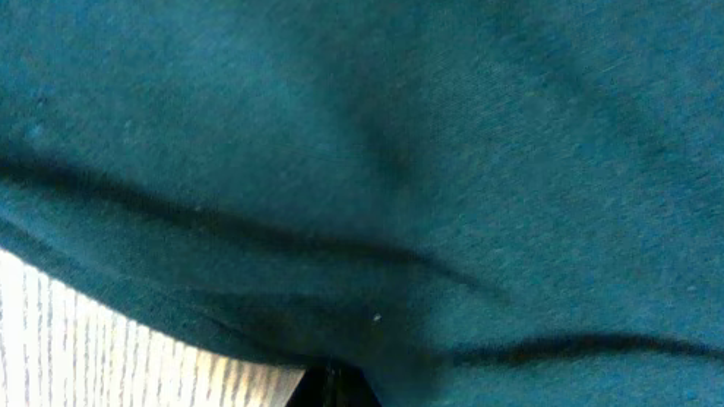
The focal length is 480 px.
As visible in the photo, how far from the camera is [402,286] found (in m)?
0.093

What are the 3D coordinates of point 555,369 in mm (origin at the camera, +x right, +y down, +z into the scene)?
(39, 34, 97)

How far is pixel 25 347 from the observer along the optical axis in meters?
0.101

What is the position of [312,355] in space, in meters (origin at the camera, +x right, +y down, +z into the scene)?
(-0.010, 0.032, 0.098)

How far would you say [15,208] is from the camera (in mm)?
86

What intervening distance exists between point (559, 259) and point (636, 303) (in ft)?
0.060

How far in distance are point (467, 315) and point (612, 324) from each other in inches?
1.10

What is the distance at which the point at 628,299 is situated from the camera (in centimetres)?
9.2

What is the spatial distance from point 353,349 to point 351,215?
29mm

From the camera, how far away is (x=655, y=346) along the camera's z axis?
0.095m

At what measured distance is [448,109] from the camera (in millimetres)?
82

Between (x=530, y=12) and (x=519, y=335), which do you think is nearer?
(x=530, y=12)

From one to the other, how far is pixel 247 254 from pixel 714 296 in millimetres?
88

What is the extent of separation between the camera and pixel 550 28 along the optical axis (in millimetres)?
76

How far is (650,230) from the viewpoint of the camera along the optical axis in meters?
0.088

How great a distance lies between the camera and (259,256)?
0.297ft

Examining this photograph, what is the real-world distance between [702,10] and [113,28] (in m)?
0.093

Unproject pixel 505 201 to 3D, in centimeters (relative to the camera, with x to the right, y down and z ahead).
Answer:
(2.5, 0.0, 8.6)
